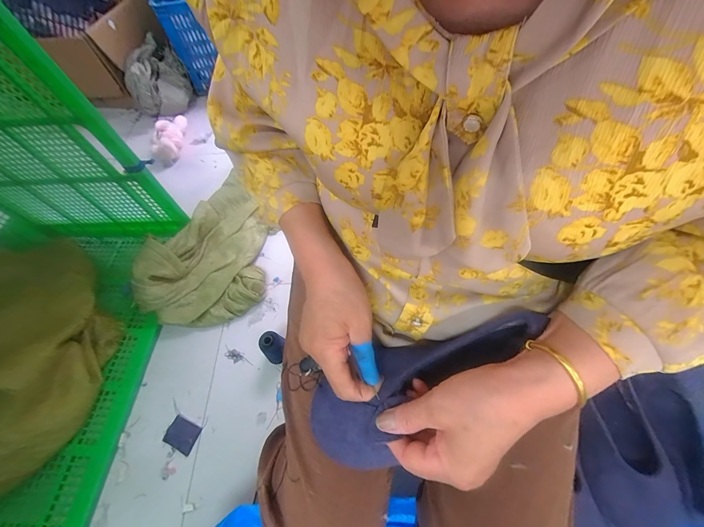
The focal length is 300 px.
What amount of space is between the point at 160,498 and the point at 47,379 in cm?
37.9

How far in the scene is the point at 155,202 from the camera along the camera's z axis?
0.91 meters

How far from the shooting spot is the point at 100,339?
31.19 inches

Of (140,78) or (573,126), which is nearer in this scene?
(573,126)

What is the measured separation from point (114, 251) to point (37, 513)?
69.6 centimetres

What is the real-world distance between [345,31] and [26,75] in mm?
834

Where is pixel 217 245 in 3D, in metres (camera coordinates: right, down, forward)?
(-0.443, -0.059, 0.977)

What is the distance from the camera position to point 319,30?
6.66 inches

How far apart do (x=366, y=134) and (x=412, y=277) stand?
0.491ft

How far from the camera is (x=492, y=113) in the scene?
161mm

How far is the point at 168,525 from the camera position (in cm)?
64.1

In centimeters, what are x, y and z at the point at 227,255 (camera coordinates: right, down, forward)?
(-39.7, -2.5, 94.7)

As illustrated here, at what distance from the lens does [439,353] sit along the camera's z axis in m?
0.28

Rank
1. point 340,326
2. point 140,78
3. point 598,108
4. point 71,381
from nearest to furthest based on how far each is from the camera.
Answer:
point 598,108, point 340,326, point 71,381, point 140,78

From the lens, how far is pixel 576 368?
20.5 centimetres

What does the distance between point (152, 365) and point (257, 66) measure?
0.87 metres

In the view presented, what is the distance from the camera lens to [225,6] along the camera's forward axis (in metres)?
0.18

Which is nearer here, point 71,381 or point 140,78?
point 71,381

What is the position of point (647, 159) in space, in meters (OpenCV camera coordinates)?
(0.139, -0.049, 0.140)

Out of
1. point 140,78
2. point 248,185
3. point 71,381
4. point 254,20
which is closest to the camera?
point 254,20

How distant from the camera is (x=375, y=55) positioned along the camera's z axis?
6.80 inches

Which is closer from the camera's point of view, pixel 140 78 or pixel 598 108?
pixel 598 108

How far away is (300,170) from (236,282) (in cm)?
64.1
